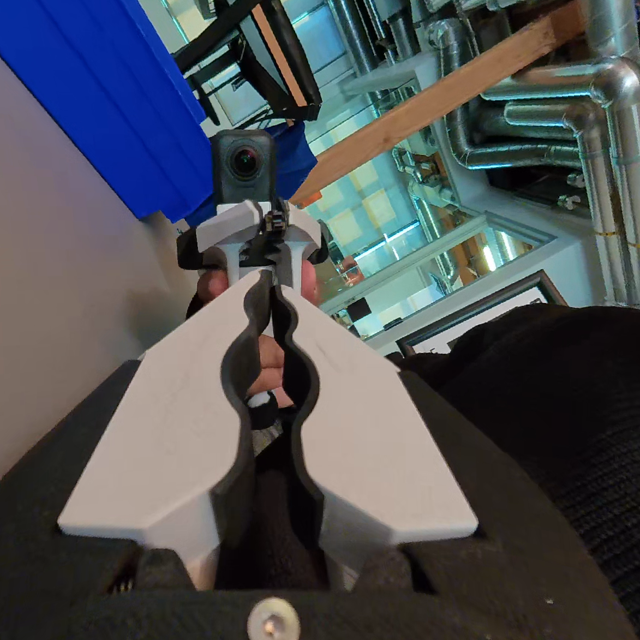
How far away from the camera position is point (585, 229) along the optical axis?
3207mm

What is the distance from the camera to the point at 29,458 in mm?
71

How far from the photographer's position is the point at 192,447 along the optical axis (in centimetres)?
7.5

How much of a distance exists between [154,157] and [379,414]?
1.243 feet

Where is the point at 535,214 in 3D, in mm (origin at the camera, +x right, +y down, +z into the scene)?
(1705, -840, 3742)

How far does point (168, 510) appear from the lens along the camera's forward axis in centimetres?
6.4

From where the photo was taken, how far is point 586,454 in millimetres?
252

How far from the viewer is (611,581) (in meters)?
0.198

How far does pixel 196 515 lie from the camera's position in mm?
65

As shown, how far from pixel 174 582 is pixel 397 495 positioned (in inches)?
1.38

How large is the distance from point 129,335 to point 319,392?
23.3 centimetres

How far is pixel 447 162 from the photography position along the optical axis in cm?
441.5

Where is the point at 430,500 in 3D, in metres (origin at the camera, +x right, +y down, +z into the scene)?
(0.017, 0.028, 0.070)

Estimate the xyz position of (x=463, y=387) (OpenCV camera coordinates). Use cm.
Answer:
(10.9, 5.3, 35.5)

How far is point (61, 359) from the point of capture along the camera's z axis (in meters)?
0.205
